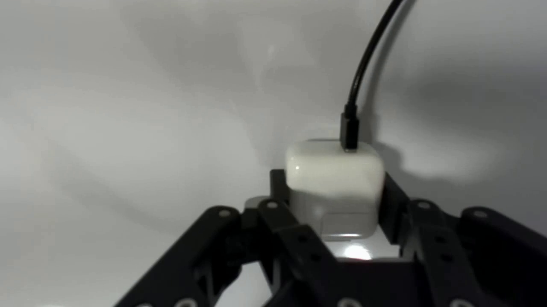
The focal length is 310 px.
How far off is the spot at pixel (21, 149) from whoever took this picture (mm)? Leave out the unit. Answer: 184
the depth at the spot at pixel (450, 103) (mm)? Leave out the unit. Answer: 168
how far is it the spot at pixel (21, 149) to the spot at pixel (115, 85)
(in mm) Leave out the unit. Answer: 74
